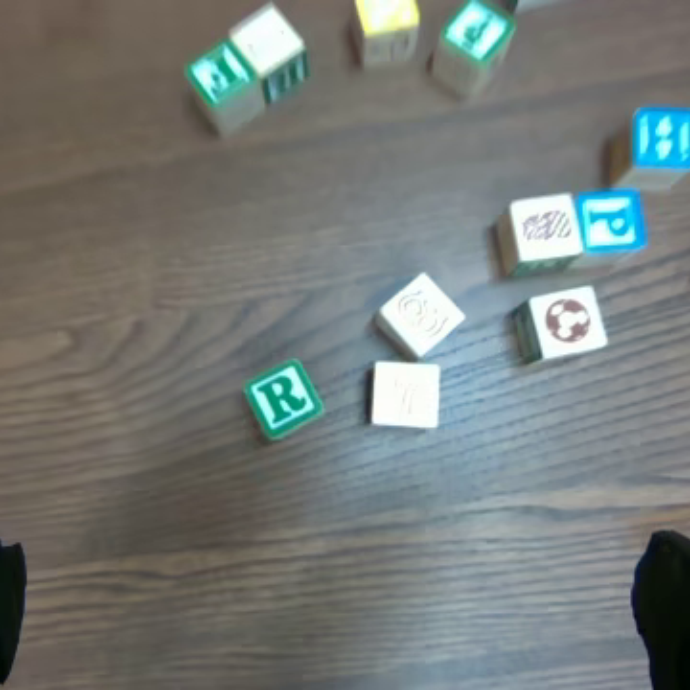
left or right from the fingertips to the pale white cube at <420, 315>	right
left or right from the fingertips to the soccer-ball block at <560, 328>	right
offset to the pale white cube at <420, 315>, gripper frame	right by 2.2 inches, down by 1.8 inches, forward by 8.0 inches
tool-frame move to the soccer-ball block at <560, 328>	right by 4.8 inches, down by 1.9 inches, forward by 7.7 inches
